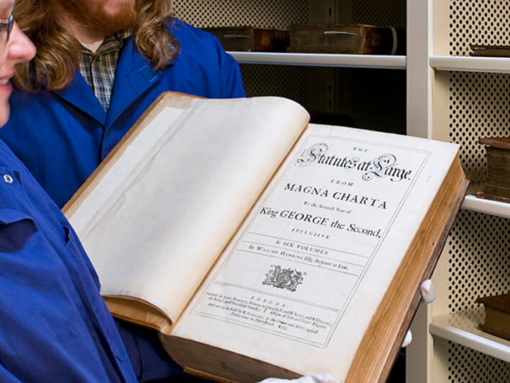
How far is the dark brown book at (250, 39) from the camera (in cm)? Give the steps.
Endpoints: (206, 31), (288, 31)
Actual size ~ 19.6 cm
Apparent size = 288 - 206 = 82 px
Focal length ~ 940 px
Distance = focal length * actual size / apparent size = 940 * 19.6 / 82 = 224.7 cm
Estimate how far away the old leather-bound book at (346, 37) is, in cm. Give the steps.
Endpoints: (289, 37), (405, 40)
Actual size ~ 23.7 cm
Apparent size = sqrt((405 - 289)**2 + (40 - 37)**2) = 116 px
Distance = focal length * actual size / apparent size = 940 * 23.7 / 116 = 192.1 cm
